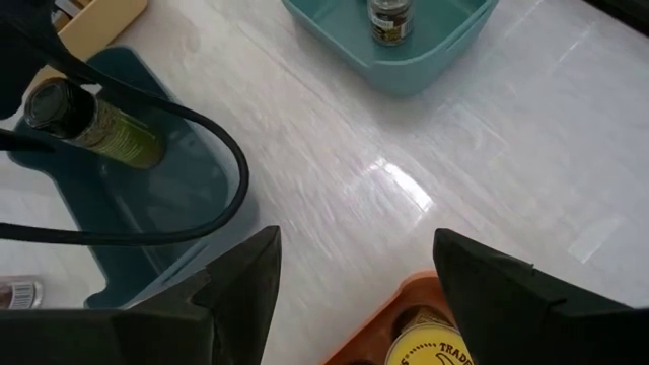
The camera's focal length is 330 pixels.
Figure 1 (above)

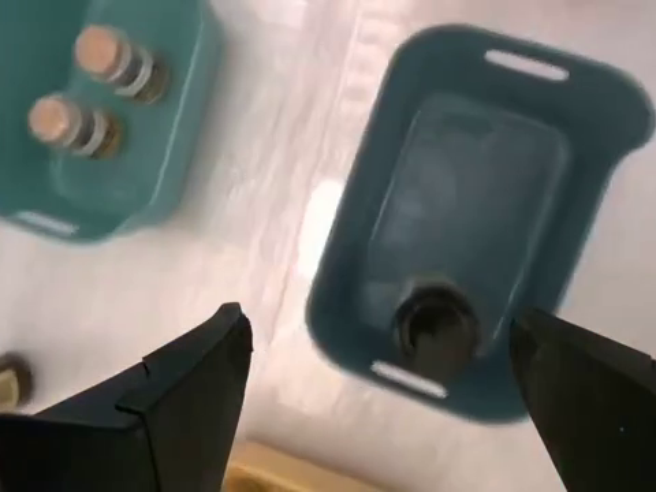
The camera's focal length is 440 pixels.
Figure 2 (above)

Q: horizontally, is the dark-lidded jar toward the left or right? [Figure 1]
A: left
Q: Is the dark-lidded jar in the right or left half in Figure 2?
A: right
